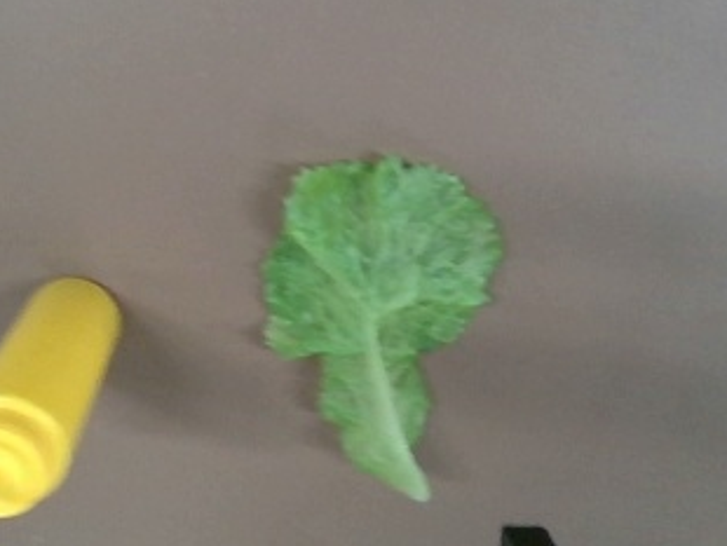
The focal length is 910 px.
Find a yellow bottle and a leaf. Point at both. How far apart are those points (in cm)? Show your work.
Yellow bottle: pixel (10, 432), depth ≈ 32.8 cm
Leaf: pixel (381, 263), depth ≈ 44.3 cm
Offset in the image plane ≈ 15.4 cm
Depth offset = 44.3 - 32.8 = 11.5 cm
Distance = sqrt(offset in the image plane^2 + depth offset^2) = sqrt(15.4^2 + 11.5^2) = 19.2 cm
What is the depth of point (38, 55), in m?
0.44
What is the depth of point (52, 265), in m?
0.47
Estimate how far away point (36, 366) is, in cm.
36.8
